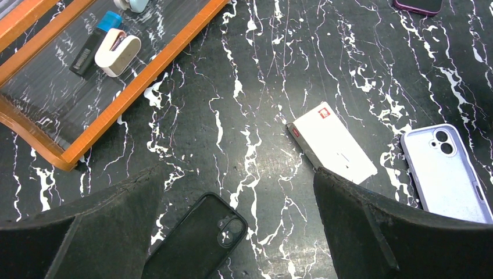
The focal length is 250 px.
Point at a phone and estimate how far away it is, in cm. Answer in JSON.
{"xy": [452, 197], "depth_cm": 32.9}
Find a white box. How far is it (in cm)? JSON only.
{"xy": [332, 150], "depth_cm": 31.5}
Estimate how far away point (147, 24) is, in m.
0.395
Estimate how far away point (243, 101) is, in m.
0.368
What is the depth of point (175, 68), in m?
0.381
